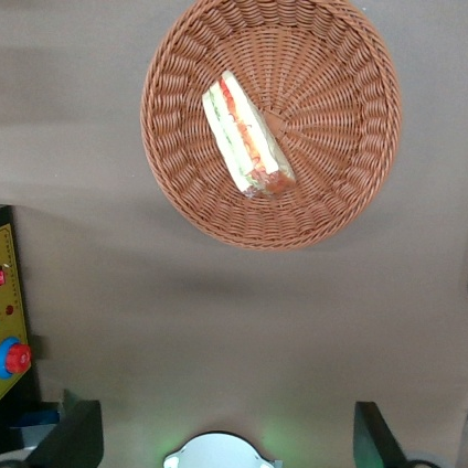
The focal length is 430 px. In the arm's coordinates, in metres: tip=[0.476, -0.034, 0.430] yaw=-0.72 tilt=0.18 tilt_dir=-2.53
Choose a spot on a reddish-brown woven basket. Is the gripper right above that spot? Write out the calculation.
Reddish-brown woven basket: pixel (338, 166)
Going straight down, the gripper lands at: (265, 201)
Gap right in the picture ≈ 0.092 m
Gap up in the picture ≈ 0.045 m
Picture right, in the arm's axes = (cos(yaw), sin(yaw)) = (cos(-0.72), sin(-0.72)) = (0.752, -0.659)
Picture up, in the arm's axes = (-sin(yaw), cos(yaw)) = (0.659, 0.752)
Move = gap right · picture right + gap up · picture up = 0.092 · (0.752, -0.659) + 0.045 · (0.659, 0.752) = (0.099, -0.027) m
Goal = tip + move = (0.476, -0.034) + (0.099, -0.027) = (0.575, -0.061) m
Length of the move = √(0.099² + (-0.027)²) = 0.103 m
Lined up (within 0.02 m)? 0.103 ≥ 0.02, so no
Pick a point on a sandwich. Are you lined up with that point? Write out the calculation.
Sandwich: pixel (244, 138)
Going straight down, the gripper lands at: (265, 201)
Gap right in the picture ≈ -0.019 m
Gap up in the picture ≈ 0.083 m
Picture right, in the arm's axes = (cos(yaw), sin(yaw)) = (cos(-0.72), sin(-0.72)) = (0.752, -0.659)
Picture up, in the arm's axes = (-sin(yaw), cos(yaw)) = (0.659, 0.752)
Move = gap right · picture right + gap up · picture up = -0.019 · (0.752, -0.659) + 0.083 · (0.659, 0.752) = (0.040, 0.075) m
Goal = tip + move = (0.476, -0.034) + (0.040, 0.075) = (0.516, 0.041) m
Length of the move = √(0.040² + 0.075²) = 0.085 m
Lined up (within 0.02 m)? 0.085 ≥ 0.02, so no
